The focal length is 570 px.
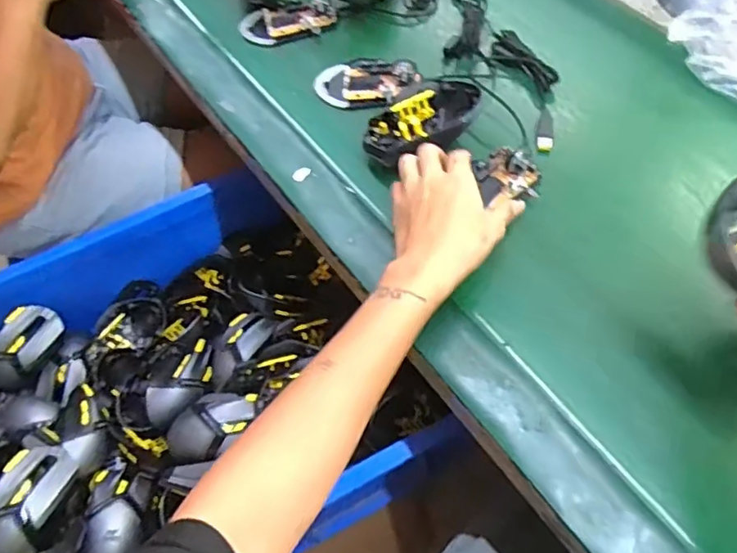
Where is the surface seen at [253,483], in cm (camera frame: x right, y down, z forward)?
(-6.7, 12.2, 34.5)

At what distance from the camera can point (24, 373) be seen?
75.4 centimetres

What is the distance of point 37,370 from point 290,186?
1.518 feet

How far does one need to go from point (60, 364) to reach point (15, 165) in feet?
0.874

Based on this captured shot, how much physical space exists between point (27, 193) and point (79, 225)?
0.075 meters

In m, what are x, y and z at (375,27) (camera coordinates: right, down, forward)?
(0.008, -0.286, 0.638)

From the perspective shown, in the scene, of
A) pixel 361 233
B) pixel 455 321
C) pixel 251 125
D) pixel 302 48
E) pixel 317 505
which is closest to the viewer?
pixel 317 505

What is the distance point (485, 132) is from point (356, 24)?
0.221m

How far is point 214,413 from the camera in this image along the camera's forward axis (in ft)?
1.985

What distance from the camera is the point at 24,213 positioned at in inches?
31.45

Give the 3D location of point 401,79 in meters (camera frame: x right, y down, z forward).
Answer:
(0.034, -0.202, 0.570)

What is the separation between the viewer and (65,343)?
0.781m

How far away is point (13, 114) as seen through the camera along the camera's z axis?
2.063 feet

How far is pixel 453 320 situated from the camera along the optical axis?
461mm

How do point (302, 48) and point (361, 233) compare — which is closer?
point (361, 233)

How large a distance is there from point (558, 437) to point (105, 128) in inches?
30.21

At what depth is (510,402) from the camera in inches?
16.63

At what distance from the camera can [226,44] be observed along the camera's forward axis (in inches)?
25.05

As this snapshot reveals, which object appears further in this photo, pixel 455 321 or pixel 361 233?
pixel 361 233

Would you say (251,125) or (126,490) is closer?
(251,125)

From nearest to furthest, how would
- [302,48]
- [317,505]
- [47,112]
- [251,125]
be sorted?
[317,505]
[251,125]
[302,48]
[47,112]

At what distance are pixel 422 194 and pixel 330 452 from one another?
20.8cm

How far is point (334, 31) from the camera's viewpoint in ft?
2.116
